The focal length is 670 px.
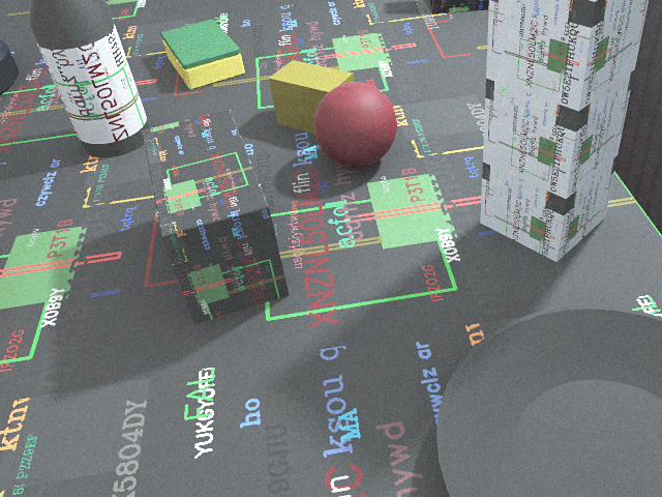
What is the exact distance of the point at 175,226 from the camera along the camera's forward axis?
0.41 m

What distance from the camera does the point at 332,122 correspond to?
1.720 feet

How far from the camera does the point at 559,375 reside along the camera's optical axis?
1.242 ft

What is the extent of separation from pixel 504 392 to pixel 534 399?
18 mm

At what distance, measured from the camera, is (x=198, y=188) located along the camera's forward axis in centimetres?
43.3

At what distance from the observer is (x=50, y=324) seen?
1.542ft

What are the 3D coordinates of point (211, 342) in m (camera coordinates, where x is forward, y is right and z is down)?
(0.440, -0.077, 0.061)

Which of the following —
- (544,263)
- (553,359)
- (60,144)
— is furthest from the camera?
(60,144)

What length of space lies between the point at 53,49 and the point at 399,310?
356 mm

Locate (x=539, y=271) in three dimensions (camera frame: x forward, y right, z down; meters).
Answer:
(0.450, 0.143, 0.016)

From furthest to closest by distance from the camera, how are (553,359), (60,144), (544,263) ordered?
1. (60,144)
2. (544,263)
3. (553,359)

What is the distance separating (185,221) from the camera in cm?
40.9

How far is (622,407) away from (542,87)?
0.19 metres

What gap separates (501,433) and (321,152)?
12.41 inches

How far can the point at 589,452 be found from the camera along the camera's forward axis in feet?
1.12

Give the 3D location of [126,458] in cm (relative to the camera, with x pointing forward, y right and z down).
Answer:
(38.2, -11.4, 11.7)

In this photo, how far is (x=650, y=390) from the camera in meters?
0.36

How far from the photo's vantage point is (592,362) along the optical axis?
14.95 inches

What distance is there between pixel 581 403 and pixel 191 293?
246 millimetres

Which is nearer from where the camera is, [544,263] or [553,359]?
[553,359]

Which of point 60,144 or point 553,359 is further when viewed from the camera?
point 60,144

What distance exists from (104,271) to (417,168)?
0.26 meters
